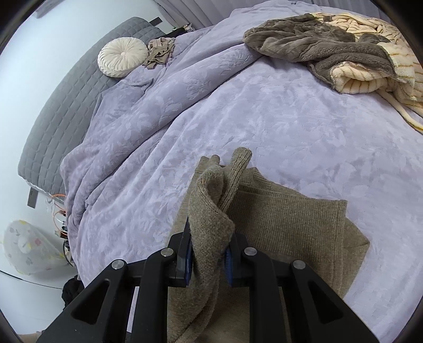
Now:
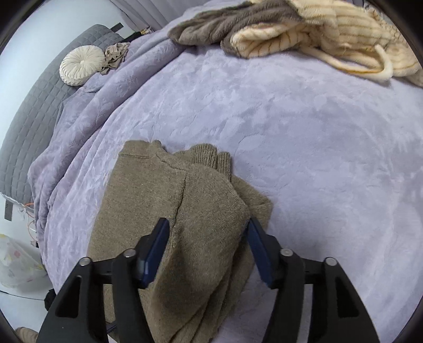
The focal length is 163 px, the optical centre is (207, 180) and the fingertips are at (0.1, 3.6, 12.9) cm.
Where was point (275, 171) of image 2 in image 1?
[373, 218]
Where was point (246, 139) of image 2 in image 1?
[357, 187]
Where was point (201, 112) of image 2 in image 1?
[312, 146]
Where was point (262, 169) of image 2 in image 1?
[365, 215]
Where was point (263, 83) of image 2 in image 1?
[367, 134]
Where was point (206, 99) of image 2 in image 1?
[314, 132]
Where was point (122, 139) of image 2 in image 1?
[210, 154]
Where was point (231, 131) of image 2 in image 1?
[345, 177]
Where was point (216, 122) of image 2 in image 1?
[330, 163]
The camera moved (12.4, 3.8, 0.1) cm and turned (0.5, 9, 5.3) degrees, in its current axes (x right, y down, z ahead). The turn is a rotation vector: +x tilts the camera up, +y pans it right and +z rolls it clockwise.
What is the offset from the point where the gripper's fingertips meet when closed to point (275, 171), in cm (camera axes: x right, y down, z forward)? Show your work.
Match in image 1: (373, 218)
Lens distortion: too large to triangulate
Estimated depth ~ 14.3 cm
Right of the camera ~ 6.4 cm
Down from the camera ~ -0.9 cm
From the fingertips = (right, down, depth) - fingertips = (6.4, -0.9, 14.3) - (0.1, 3.6, 12.9) = (6.3, -4.5, 1.4) cm
Would the fingertips close on that exact spot? no
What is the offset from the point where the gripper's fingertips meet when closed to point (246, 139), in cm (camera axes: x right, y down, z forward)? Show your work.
Match in image 1: (357, 187)
Lens distortion: too large to triangulate
Estimated depth ~ 16.6 cm
Right of the camera ~ 4.2 cm
Down from the camera ~ -4.4 cm
From the fingertips = (right, down, depth) - fingertips = (4.2, -4.4, 16.6) - (0.1, 3.6, 12.9) = (4.1, -8.0, 3.7) cm
Would the fingertips close on that exact spot? no
